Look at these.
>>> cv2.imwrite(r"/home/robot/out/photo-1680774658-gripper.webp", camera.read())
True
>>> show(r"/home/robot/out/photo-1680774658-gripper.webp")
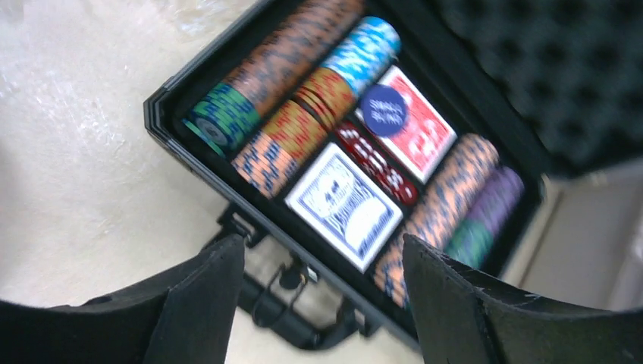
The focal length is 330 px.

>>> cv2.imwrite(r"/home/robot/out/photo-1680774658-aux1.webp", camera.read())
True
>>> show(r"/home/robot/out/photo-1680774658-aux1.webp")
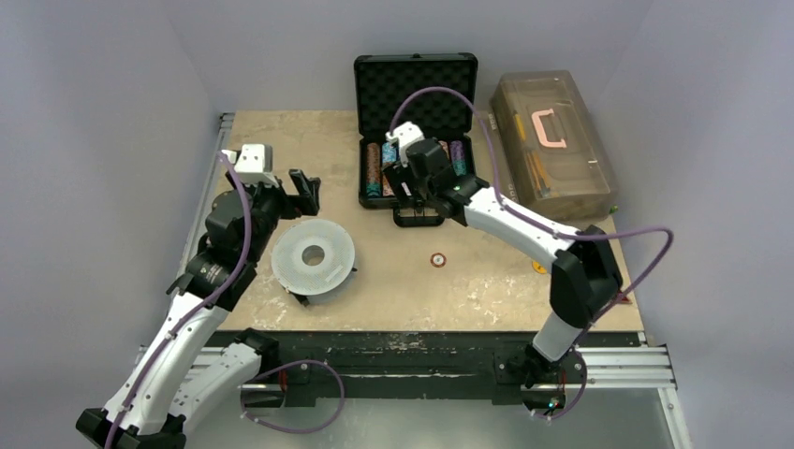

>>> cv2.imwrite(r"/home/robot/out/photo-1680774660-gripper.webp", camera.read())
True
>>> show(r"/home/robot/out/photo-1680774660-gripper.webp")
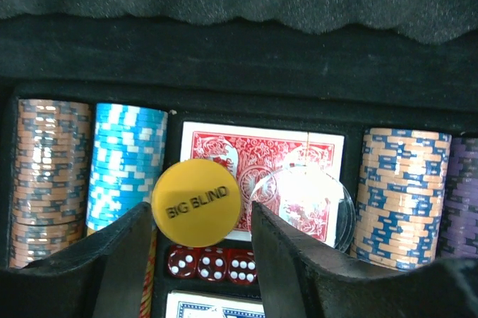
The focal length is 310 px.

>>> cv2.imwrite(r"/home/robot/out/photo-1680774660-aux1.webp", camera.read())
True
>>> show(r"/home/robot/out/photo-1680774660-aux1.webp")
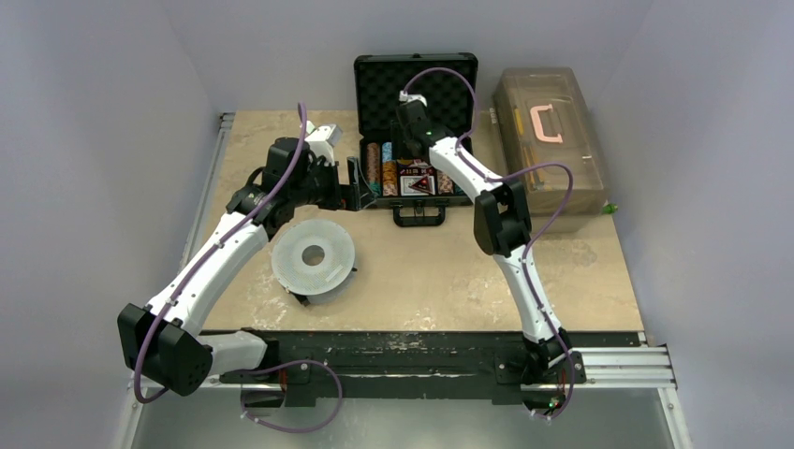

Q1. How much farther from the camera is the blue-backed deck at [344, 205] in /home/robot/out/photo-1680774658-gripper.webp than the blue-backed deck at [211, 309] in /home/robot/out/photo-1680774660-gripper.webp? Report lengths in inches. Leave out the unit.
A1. 3.9

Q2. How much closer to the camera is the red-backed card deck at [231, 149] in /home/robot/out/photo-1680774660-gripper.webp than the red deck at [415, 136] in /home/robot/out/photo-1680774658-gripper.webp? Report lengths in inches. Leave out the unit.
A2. 5.3

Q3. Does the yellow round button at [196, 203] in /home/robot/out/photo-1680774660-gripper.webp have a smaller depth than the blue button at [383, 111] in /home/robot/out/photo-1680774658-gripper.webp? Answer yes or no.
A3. Yes.

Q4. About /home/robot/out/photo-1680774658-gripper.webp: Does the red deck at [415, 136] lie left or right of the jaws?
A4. right

